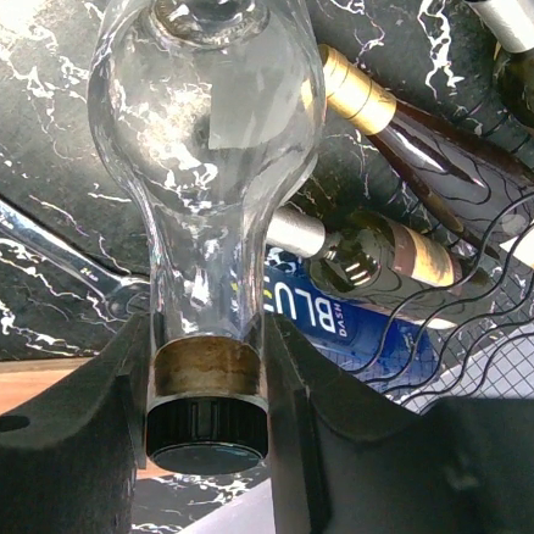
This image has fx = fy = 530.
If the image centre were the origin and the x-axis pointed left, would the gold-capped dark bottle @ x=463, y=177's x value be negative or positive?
negative
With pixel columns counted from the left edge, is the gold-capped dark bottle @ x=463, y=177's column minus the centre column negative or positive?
positive
